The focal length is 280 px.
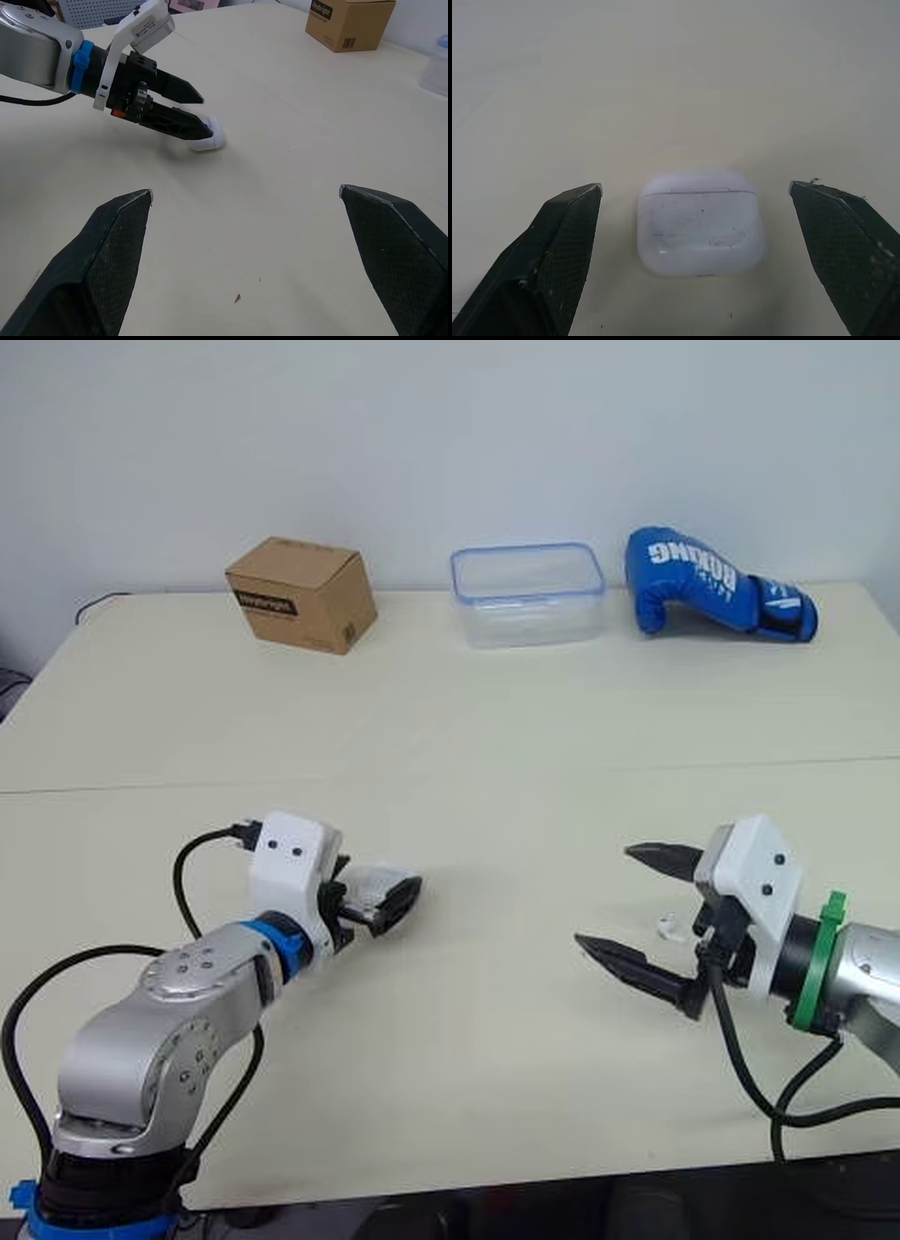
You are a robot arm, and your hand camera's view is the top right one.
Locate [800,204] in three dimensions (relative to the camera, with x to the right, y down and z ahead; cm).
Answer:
(4.3, 1.3, 9.3)

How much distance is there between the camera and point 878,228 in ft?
0.209

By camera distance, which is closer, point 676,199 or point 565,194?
point 565,194

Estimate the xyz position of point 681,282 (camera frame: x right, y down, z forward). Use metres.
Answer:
(0.002, 0.044, 0.104)

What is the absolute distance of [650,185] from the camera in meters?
0.118

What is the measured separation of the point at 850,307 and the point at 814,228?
0.023 metres

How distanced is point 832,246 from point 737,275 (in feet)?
0.136

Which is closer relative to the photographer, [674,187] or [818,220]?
[818,220]

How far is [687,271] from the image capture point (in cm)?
10.3

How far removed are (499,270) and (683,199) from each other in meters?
0.066

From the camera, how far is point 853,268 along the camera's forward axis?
67 millimetres

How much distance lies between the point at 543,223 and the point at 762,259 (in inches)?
3.21

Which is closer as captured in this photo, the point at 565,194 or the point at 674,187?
the point at 565,194

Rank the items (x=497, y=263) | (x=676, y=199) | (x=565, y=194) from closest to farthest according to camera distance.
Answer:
(x=497, y=263) < (x=565, y=194) < (x=676, y=199)

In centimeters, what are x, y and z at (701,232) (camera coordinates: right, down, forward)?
(1.0, 2.5, 10.3)

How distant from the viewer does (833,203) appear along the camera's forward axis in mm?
75

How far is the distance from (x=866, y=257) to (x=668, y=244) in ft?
0.202

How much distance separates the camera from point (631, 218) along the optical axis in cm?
11.8

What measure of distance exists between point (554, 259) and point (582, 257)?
0.015 metres

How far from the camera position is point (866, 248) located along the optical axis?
0.063m

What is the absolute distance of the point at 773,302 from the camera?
0.331 ft

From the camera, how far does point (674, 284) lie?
104mm

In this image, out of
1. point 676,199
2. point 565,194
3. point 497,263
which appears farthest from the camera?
point 676,199
